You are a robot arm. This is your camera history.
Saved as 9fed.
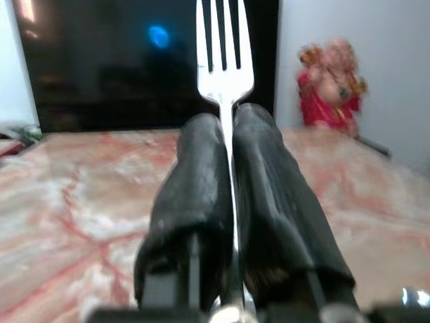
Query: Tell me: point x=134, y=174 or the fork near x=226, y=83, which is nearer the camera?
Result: the fork near x=226, y=83
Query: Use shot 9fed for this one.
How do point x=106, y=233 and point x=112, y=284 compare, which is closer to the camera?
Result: point x=112, y=284
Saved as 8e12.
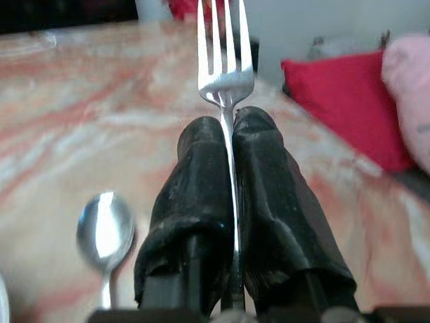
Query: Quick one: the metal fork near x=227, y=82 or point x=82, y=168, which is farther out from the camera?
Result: point x=82, y=168
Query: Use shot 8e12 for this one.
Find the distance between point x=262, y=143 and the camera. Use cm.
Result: around 7.4 cm
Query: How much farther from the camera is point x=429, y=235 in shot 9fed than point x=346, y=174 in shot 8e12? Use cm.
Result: 13.2 cm
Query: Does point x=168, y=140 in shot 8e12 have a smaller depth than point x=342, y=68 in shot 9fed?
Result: yes
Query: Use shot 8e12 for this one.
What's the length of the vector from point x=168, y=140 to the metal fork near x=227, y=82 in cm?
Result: around 20.1 cm
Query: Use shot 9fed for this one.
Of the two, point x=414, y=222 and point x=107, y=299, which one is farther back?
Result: point x=414, y=222
